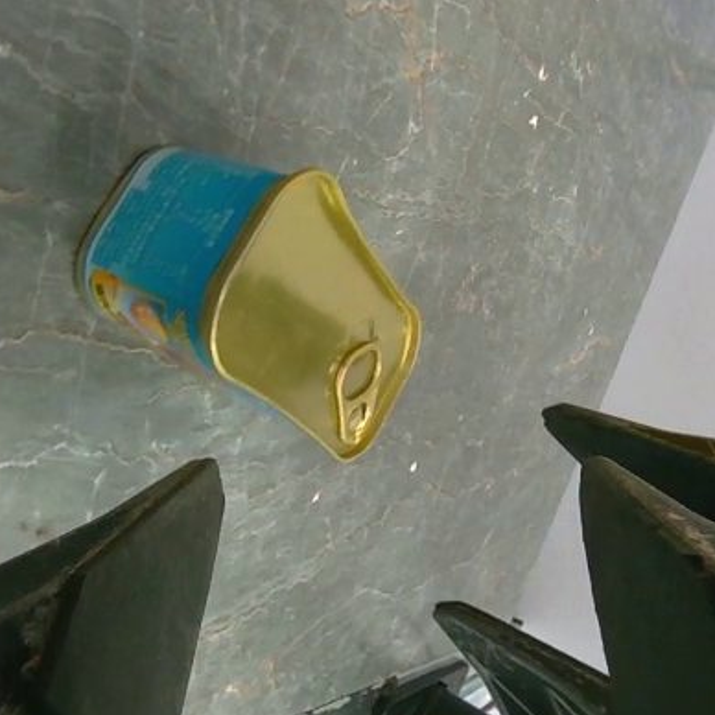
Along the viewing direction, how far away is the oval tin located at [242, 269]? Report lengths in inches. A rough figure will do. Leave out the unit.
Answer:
6
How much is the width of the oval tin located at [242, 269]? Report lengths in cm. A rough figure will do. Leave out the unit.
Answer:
5
